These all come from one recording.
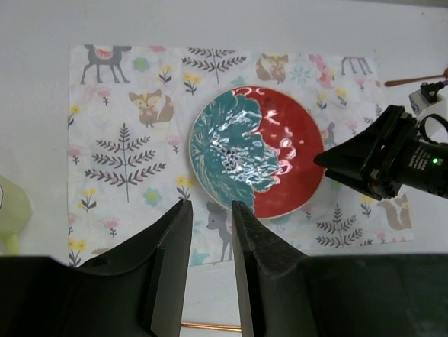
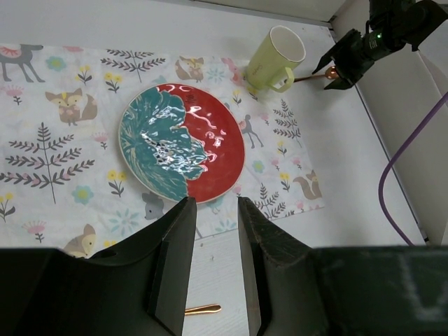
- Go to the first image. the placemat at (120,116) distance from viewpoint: 44.8 cm
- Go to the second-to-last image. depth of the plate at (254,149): 47.6 cm
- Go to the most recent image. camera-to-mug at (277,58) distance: 50.2 cm
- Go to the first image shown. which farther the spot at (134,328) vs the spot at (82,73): The spot at (82,73)
